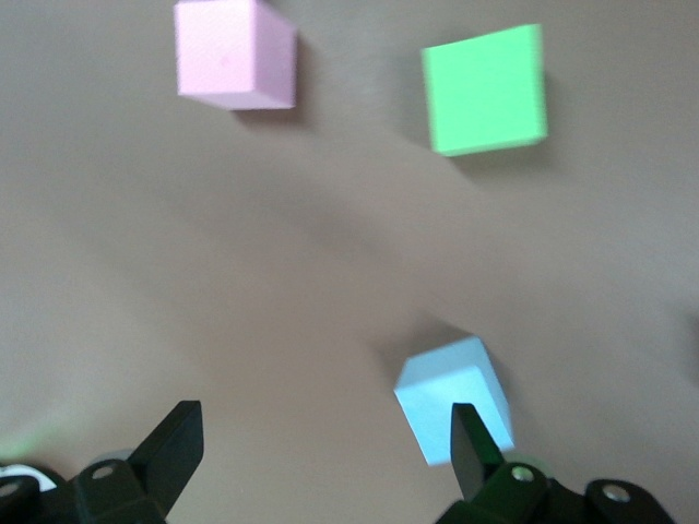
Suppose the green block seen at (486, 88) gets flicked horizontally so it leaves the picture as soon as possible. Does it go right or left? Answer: right
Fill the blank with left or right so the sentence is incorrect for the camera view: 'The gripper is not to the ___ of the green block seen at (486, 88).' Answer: left
